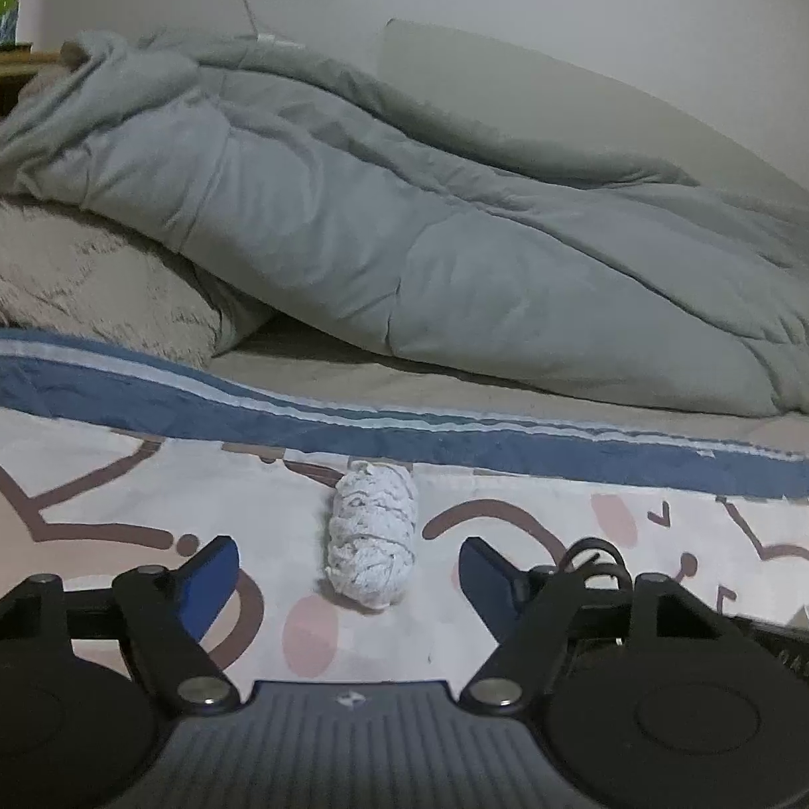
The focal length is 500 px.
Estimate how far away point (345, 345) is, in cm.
49.1
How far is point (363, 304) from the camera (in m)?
0.417
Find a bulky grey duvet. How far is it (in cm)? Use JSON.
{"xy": [415, 233], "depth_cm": 43.9}
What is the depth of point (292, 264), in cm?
38.6
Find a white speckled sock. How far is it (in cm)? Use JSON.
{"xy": [371, 553], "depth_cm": 24.3}
